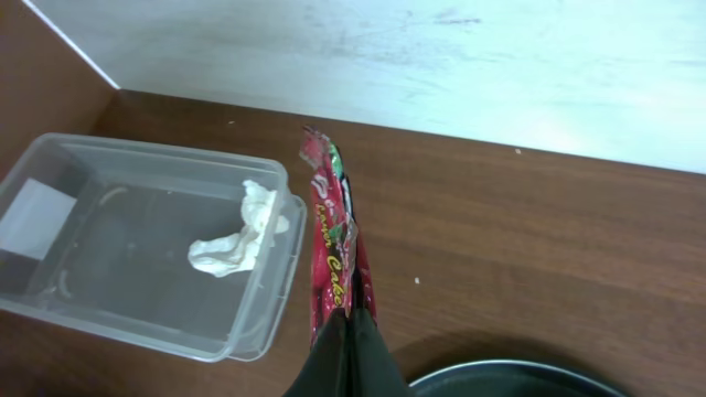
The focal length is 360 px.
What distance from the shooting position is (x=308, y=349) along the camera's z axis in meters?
0.375

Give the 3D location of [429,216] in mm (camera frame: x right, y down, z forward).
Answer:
(88, 19, 420)

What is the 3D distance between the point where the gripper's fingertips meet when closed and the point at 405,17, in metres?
0.302

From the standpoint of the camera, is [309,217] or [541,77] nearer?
[541,77]

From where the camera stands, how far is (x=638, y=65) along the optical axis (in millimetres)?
298

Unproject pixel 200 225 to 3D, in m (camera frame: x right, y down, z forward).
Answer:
(-0.194, 0.032, 0.451)

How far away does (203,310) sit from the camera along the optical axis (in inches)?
15.79

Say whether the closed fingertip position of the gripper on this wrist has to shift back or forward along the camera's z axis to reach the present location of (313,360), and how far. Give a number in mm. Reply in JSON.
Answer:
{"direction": "back", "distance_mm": 29}

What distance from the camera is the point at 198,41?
42.8 centimetres

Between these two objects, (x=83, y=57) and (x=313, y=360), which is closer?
(x=313, y=360)

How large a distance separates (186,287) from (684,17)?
20.38 inches

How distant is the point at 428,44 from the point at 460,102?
0.280 feet

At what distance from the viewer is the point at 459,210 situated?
1.372 ft

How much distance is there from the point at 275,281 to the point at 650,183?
0.435m

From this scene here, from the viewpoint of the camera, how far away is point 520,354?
34.6 cm

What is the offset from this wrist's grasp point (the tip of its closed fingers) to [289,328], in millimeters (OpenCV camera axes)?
(-69, 104, 291)

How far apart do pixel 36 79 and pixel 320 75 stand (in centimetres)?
38.6

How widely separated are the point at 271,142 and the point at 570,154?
0.382 meters

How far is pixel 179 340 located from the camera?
39.1cm

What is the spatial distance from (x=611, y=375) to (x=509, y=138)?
26.5cm

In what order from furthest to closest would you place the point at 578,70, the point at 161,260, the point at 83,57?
the point at 83,57
the point at 161,260
the point at 578,70

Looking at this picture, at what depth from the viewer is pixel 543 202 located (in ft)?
1.337

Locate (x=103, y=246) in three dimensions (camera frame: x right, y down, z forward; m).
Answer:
(-0.323, 0.059, 0.456)

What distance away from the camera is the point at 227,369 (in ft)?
1.236

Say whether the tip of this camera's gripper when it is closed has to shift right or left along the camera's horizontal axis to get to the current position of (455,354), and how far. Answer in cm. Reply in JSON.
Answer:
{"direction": "right", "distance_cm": 10.1}

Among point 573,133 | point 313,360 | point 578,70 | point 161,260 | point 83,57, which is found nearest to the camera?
point 313,360

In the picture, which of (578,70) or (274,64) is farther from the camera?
(274,64)
